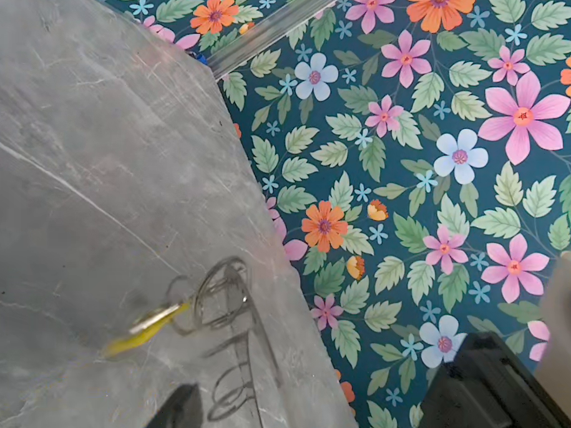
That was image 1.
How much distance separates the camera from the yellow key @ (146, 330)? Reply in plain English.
39.4 cm.

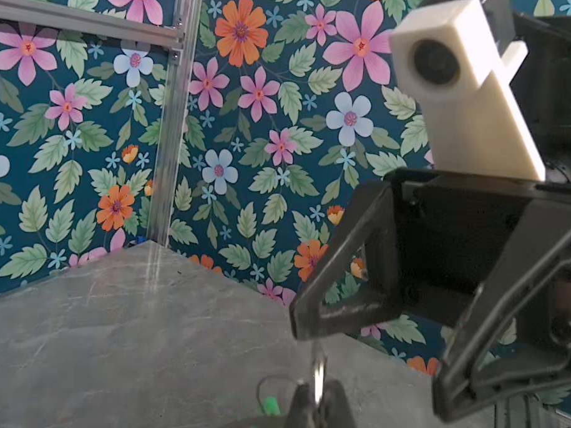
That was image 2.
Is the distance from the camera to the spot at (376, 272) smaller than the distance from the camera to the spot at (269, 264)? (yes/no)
yes

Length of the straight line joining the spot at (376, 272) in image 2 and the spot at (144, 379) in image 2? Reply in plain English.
Just about 46.4 cm.

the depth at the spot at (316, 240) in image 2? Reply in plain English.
The spot at (316, 240) in image 2 sits about 80.9 cm away.

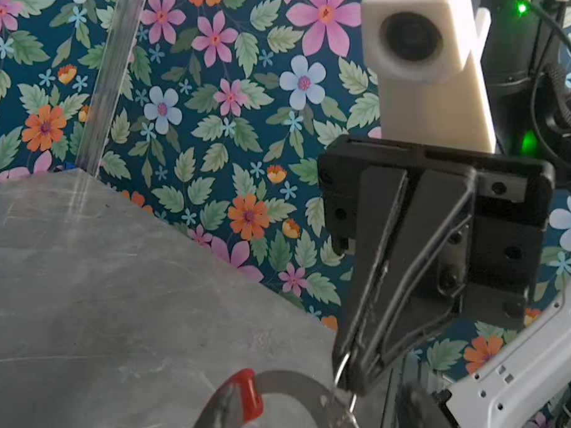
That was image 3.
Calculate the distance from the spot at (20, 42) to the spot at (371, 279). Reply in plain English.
roughly 75.0 cm

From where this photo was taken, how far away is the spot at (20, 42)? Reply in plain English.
About 68.1 cm from the camera.

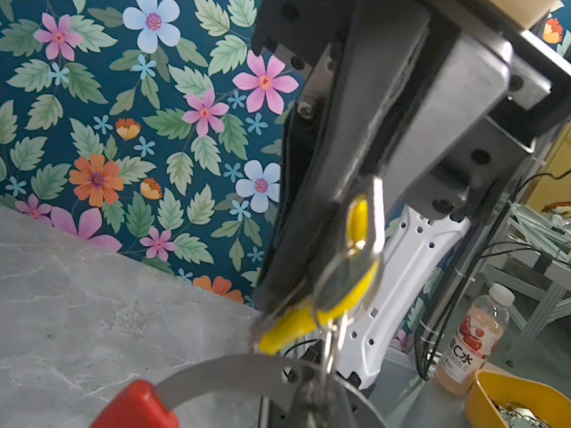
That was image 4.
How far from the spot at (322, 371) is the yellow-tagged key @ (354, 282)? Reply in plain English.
About 2.1 cm apart.

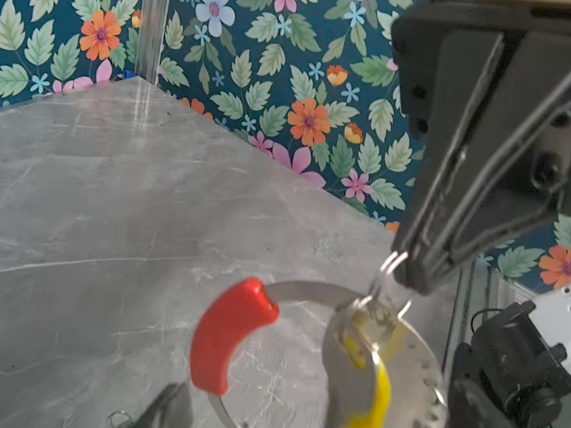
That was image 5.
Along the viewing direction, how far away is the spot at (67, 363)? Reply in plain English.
Somewhere near 41.5 cm.

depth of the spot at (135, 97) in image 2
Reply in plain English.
Its depth is about 80.7 cm.

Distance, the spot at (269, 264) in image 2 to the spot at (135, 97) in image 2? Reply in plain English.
Roughly 39.8 cm.

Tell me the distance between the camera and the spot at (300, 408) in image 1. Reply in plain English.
Around 56.2 cm.

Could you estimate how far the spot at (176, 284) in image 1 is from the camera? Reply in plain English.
Its depth is about 45.5 cm.

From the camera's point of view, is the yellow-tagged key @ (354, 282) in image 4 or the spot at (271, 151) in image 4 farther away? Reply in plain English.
Probably the spot at (271, 151) in image 4.

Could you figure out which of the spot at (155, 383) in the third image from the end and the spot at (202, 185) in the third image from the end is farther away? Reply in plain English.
The spot at (202, 185) in the third image from the end is deeper.

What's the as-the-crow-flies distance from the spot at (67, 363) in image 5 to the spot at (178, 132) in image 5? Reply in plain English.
Looks like 41.3 cm.

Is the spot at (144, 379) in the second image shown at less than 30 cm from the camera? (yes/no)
no

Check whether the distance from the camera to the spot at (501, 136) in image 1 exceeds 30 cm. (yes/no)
yes

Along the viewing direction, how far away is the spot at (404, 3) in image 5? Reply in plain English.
Close to 60.9 cm.

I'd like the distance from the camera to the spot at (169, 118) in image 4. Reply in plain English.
Roughly 69.9 cm.

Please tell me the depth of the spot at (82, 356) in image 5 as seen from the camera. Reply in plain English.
About 42.3 cm from the camera.

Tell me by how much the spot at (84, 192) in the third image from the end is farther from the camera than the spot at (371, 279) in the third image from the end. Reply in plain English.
66.8 cm behind.

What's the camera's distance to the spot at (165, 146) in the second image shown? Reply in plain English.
The depth is 89.8 cm.

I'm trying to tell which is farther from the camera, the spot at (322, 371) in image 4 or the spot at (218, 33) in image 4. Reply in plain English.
Farther: the spot at (218, 33) in image 4

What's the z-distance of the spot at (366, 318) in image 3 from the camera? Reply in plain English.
Approximately 13.7 cm.

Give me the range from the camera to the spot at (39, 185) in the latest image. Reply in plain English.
I'd estimate 56.1 cm.

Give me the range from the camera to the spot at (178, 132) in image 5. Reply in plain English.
73.6 cm or so.

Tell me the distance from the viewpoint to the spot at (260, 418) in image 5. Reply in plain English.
It's about 42.5 cm away.

